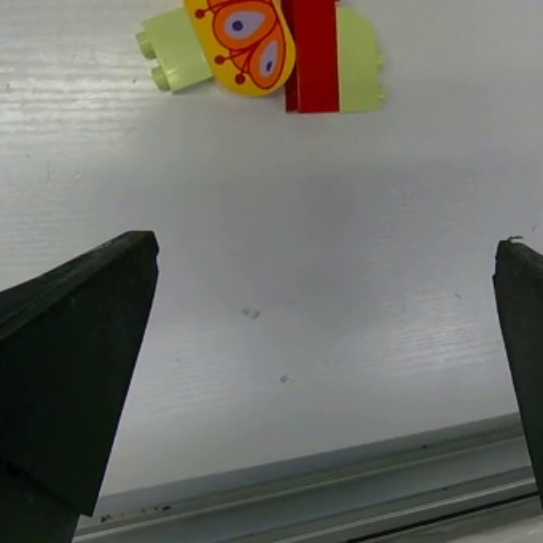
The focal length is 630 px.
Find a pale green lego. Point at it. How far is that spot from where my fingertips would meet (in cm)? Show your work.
Where the fingertips would meet: at (321, 251), depth ≈ 14.9 cm
Pale green lego: at (167, 40), depth ≈ 26.3 cm
Forward = object depth − fingertip depth = 26.3 − 14.9 = 11.4 cm
Right of the fingertips ≈ -6.9 cm
Down from the fingertips ≈ -7.6 cm
Straight-line distance = √(forward² + right² + down²) = √(11.4² + (-6.9)² + (-7.6)²) = 15.3 cm
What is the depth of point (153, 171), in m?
0.296
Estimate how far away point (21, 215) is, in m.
0.282
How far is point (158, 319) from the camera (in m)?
0.304
